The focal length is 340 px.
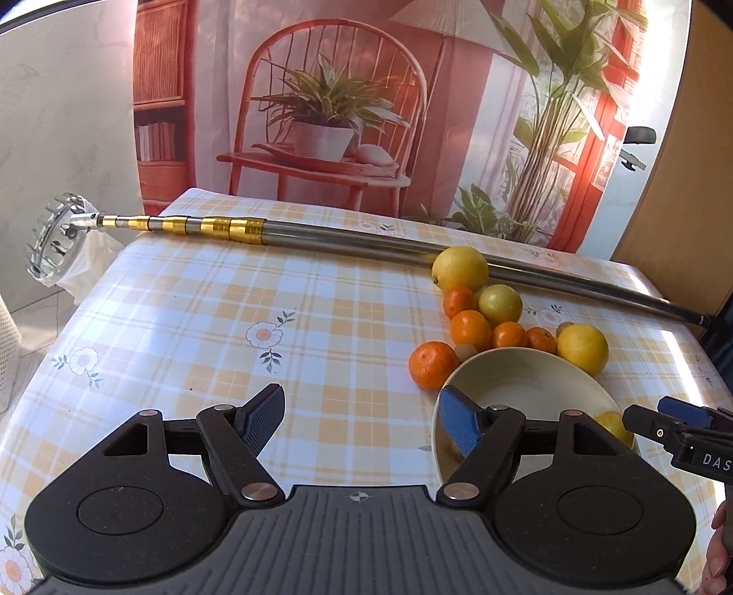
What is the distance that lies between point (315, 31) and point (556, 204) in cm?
68.1

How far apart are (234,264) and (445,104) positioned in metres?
0.571

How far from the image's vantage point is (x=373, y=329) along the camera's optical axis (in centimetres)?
30.8

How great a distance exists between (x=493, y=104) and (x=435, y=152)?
0.582 ft

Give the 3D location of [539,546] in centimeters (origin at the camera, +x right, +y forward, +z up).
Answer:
(3.0, 4.1, -3.9)

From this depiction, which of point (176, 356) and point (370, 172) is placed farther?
point (370, 172)

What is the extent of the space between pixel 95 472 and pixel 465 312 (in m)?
0.289

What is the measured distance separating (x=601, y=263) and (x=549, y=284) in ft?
0.828

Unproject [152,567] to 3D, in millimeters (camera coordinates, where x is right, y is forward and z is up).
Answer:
(-32, 34, -40)

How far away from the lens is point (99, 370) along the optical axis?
0.218 m

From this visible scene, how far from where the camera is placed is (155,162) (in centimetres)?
72.6

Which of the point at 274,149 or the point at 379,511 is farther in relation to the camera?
the point at 274,149

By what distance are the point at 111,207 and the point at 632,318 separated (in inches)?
55.36

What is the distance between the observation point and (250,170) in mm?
753

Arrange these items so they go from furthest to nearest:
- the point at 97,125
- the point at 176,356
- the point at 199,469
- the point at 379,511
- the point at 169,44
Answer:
the point at 97,125
the point at 169,44
the point at 176,356
the point at 199,469
the point at 379,511

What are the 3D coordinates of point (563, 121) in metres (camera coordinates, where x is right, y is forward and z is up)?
(0.460, 0.589, 0.425)

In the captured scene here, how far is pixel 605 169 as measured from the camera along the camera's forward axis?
637 millimetres

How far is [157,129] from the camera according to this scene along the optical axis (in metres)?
0.666

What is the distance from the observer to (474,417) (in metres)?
0.101

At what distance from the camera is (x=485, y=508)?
5.7cm

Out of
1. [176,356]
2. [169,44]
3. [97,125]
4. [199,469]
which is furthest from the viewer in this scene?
[97,125]

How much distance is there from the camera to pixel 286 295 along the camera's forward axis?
0.324 metres
